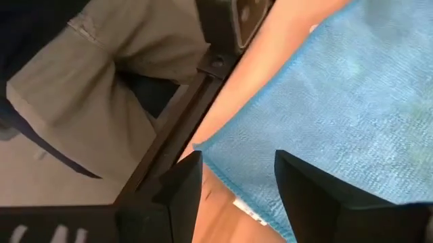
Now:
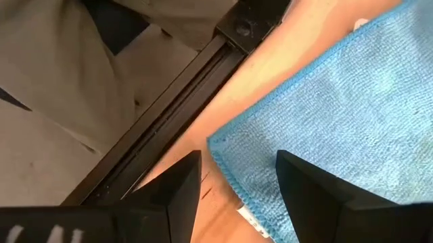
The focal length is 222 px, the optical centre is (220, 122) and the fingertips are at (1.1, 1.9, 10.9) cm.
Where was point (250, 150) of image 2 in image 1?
[237, 151]
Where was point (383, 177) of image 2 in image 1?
[377, 151]
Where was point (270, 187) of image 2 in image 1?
[259, 179]
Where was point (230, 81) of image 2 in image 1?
[215, 102]
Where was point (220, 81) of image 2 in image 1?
[207, 104]
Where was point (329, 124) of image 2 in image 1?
[306, 115]
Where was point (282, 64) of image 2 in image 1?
[255, 79]
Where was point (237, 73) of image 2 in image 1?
[219, 95]
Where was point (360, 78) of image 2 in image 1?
[327, 70]
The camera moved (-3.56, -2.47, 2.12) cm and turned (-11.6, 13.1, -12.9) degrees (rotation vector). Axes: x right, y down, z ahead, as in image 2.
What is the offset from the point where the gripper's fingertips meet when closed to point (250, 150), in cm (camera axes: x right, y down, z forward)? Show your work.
Match in image 1: (237, 151)
Lens distortion: small
With the camera's turn undone = (237, 151) rotated by (11.6, -13.1, 12.9) degrees = (184, 103)
Parallax in x = 184 - 250 = -66 px
Pixels from centre = 184 - 220 = -36 px
Depth = (focal length * move right - pixels from centre * move ahead) / parallax = (222 * (-3.56) - (-36) * 2.12) / (-66) = (-790.32 - (-76.32)) / (-66) = -714 / (-66) = 10.8 cm
Right of the camera = (x - centre x) * depth / focal length = (250 - 220) * 10.8 / 222 = 1.5 cm
Down from the camera = (y - centre y) * depth / focal length = (150 - 122) * 10.8 / 222 = 1.4 cm
Offset = (right, down, depth) - fingertips = (1.5, 1.4, 10.8) - (1.1, 1.9, 10.9) = (0.4, -0.5, -0.1) cm
Would the fingertips close on that exact spot? yes
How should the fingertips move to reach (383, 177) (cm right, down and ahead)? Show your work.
Match in image 1: (377, 151)
Lens distortion: small
With the camera's turn undone = (377, 151) rotated by (11.6, -13.1, 12.9) degrees = (305, 130)
Parallax in x = 305 - 383 = -78 px
Pixels from centre = 305 - 220 = 85 px
Depth = (focal length * move right - pixels from centre * move ahead) / parallax = (222 * (-3.56) - 85 * 2.12) / (-78) = (-790.32 - 180.2) / (-78) = -970.52 / (-78) = 12.4 cm
Right of the camera ≈ 9.3 cm
Down from the camera ≈ 3.1 cm
Offset = (right, down, depth) - fingertips = (9.3, 3.1, 12.4) - (1.1, 1.9, 10.9) = (8.2, 1.2, 1.5) cm
Would the fingertips close on that exact spot? no
